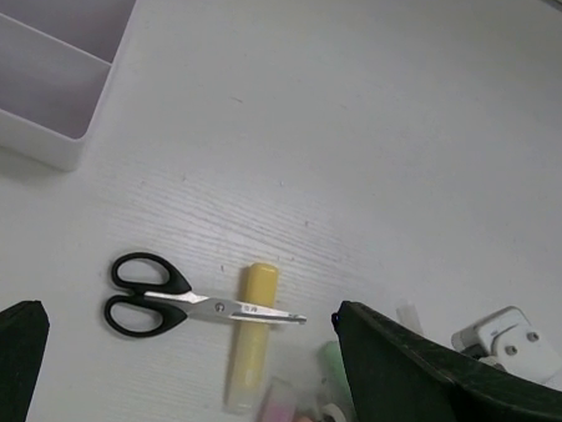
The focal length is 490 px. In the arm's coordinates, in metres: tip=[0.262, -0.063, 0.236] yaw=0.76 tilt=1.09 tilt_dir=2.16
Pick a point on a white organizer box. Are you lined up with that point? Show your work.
White organizer box: pixel (30, 107)
Going straight down, the gripper lands at: (105, 331)
Error right in the picture ~ -0.062 m
Error up in the picture ~ 0.163 m
Picture right, in the arm's axes = (cos(yaw), sin(yaw)) = (cos(0.76), sin(0.76)) = (0.725, 0.689)
Picture up, in the arm's axes = (-sin(yaw), cos(yaw)) = (-0.689, 0.725)
Move = error right * picture right + error up * picture up = -0.062 * (0.725, 0.689) + 0.163 * (-0.689, 0.725) = (-0.157, 0.075) m
Target = tip + move = (0.262, -0.063) + (-0.157, 0.075) = (0.105, 0.012) m
Distance to move = sqrt((-0.157)**2 + 0.075**2) = 0.174 m
Lined up (within 0.02 m)? 0.174 >= 0.02, so no
